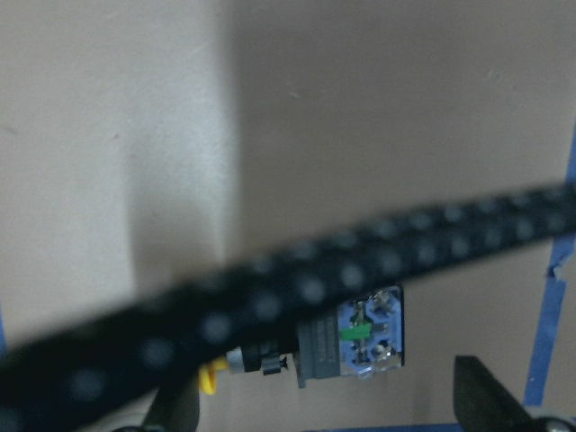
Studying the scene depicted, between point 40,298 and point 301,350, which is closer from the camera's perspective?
point 301,350

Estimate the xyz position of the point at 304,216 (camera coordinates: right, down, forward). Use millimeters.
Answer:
(6, 0, 170)

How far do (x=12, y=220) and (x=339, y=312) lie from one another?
0.13m

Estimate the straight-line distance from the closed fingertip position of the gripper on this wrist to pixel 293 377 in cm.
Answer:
3.3

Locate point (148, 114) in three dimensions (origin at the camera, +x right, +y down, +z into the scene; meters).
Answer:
(-0.053, -0.038, 0.155)

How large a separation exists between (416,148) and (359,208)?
0.03 metres

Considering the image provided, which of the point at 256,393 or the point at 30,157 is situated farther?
the point at 256,393

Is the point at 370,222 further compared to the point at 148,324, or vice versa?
the point at 370,222

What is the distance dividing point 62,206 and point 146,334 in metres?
0.06

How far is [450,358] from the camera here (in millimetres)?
192

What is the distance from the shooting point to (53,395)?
0.421 feet

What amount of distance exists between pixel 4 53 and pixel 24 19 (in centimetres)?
1.4

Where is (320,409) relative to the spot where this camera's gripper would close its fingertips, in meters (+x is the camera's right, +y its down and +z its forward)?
(0.002, 0.031, 0.033)

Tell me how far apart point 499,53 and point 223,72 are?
0.345ft

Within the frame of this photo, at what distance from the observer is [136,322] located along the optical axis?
152mm

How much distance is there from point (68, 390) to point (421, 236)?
140 millimetres

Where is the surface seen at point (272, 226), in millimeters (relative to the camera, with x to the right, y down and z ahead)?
(-7, 4, 170)

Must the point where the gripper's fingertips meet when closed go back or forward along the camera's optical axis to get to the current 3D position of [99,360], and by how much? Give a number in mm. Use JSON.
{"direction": "back", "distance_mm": 22}

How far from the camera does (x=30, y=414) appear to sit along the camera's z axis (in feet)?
0.40

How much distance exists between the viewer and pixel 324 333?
0.483 ft

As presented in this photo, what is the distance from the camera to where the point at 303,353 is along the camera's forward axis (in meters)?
0.15

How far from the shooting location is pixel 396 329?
0.15 m

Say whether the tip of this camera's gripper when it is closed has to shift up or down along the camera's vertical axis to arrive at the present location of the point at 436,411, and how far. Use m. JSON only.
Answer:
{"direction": "down", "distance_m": 0.035}

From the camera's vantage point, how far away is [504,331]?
191 millimetres

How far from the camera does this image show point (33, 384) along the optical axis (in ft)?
0.43
